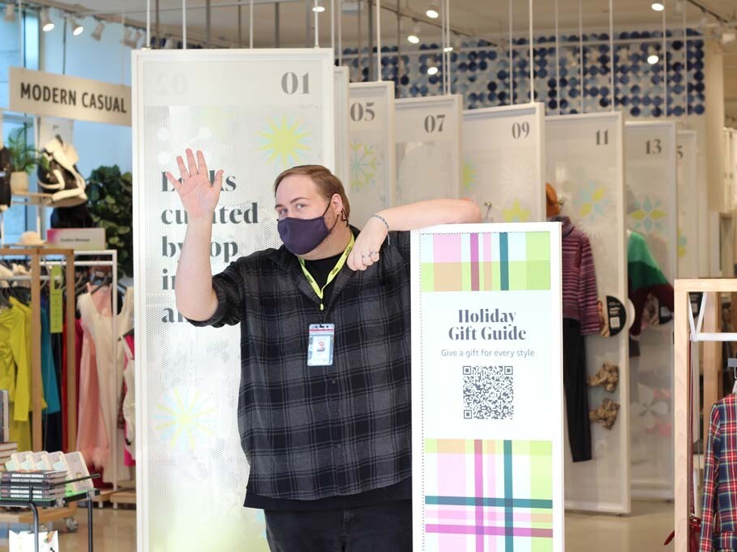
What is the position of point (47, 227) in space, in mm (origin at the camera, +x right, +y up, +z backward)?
(-3150, 478, -11468)

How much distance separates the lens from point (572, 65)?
34.7ft

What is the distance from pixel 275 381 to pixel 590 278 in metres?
4.40

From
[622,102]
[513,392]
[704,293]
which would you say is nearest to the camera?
[513,392]

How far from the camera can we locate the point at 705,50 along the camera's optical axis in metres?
10.5

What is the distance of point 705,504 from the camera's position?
3425 mm

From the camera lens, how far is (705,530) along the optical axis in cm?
343

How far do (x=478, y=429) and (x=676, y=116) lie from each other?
8191 mm

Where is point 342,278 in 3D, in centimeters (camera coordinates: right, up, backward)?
(-7, -1, -317)

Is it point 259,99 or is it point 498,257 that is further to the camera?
point 259,99

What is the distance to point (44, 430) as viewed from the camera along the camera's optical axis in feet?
25.2

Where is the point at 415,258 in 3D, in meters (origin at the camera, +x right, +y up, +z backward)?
(0.12, 0.05, -3.07)

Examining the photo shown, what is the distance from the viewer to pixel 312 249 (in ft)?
10.3

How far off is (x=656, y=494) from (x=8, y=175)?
526cm

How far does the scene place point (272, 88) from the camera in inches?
166

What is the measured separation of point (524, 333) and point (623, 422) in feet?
14.9

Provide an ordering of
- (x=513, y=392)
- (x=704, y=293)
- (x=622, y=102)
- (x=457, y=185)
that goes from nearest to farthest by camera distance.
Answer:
(x=513, y=392)
(x=704, y=293)
(x=457, y=185)
(x=622, y=102)

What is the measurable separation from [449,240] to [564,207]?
4524mm

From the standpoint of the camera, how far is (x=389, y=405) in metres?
3.14

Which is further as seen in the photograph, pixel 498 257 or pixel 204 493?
pixel 204 493

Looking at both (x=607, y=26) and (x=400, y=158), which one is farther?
(x=607, y=26)

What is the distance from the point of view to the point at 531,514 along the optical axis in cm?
296

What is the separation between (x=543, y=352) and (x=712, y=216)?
341 inches
